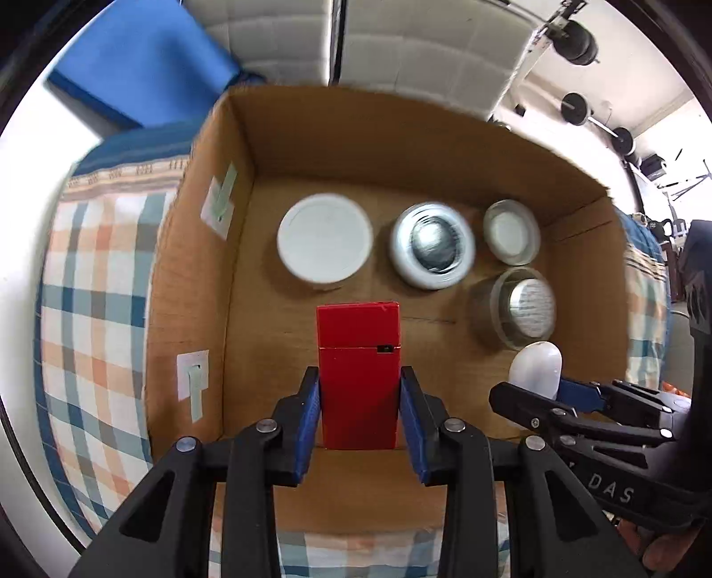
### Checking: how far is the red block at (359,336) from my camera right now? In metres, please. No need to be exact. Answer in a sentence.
Along the camera's viewing axis, the red block at (359,336) is 0.10 metres out.

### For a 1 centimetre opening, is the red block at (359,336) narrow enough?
Nope.

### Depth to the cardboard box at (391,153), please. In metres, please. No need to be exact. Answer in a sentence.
The z-distance from the camera to the cardboard box at (391,153) is 0.18 metres.

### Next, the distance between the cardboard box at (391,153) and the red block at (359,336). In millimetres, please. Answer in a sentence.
Between the cardboard box at (391,153) and the red block at (359,336), the distance is 148 millimetres.

